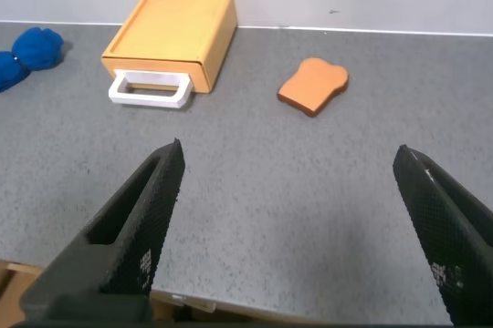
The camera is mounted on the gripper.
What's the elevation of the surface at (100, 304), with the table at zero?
13.2 in
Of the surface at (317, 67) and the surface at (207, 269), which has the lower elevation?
The surface at (207, 269)
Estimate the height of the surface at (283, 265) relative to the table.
0.0 in
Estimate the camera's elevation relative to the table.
15.8 in
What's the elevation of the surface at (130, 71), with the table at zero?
2.1 in
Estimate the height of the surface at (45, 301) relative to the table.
13.3 in
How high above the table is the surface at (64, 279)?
13.2 in
